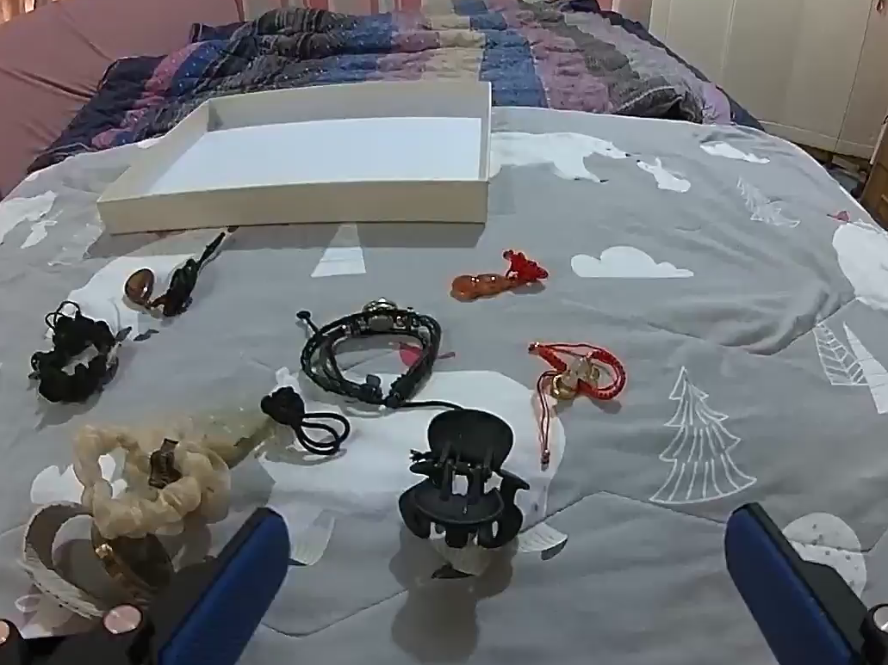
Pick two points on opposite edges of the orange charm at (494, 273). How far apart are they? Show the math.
Real size ~ 5.3 cm
Edges: (451, 285), (538, 263)
Size in pixels = sqrt((538 - 451)**2 + (285 - 263)**2) = 90 px
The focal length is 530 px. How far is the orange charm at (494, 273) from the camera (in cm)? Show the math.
Distance from the camera = focal length * real size / size in pixels = 530 * 5.3 / 90 = 31.2 cm
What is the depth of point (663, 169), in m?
0.441
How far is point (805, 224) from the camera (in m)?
0.397
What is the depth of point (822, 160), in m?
2.460
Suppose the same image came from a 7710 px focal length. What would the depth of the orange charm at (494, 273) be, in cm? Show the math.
Distance from the camera = focal length * real size / size in pixels = 7710 * 5.3 / 90 = 454.0 cm
